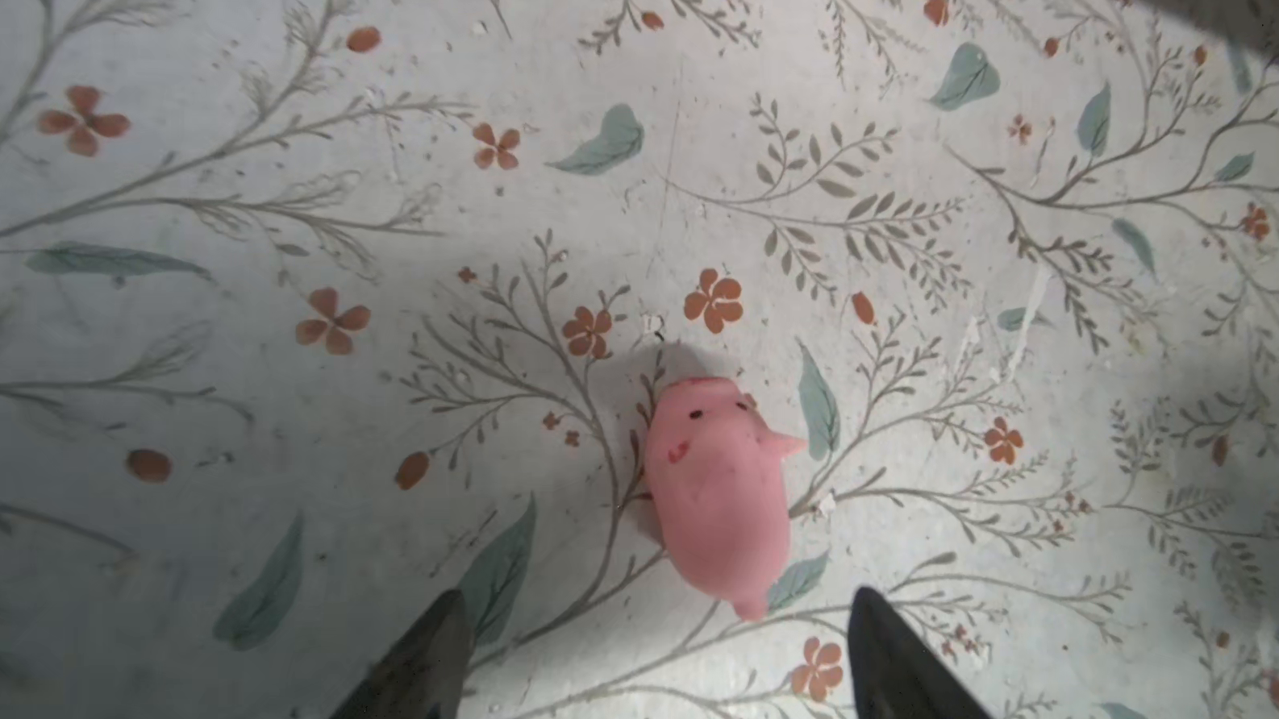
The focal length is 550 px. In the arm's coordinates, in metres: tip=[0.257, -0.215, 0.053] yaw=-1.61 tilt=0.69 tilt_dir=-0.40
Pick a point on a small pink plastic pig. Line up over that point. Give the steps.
Small pink plastic pig: pixel (713, 450)
Spot straight below the gripper: (604, 564)
Offset right in the picture ≈ 0.017 m
Offset up in the picture ≈ 0.027 m
Picture right, in the arm's axes = (cos(yaw), sin(yaw)) = (cos(-1.61), sin(-1.61)) = (-0.039, -0.999)
Picture up, in the arm's axes = (-sin(yaw), cos(yaw)) = (0.999, -0.039)
Move = offset right × picture right + offset up × picture up = 0.017 × (-0.039, -0.999) + 0.027 × (0.999, -0.039) = (0.026, -0.018) m
Goal = tip + move = (0.257, -0.215) + (0.026, -0.018) = (0.283, -0.233) m
Distance to move = √(0.026² + (-0.018)²) = 0.032 m
Lined up to begin with (within 0.02 m)? 0.032 ≥ 0.02, so no
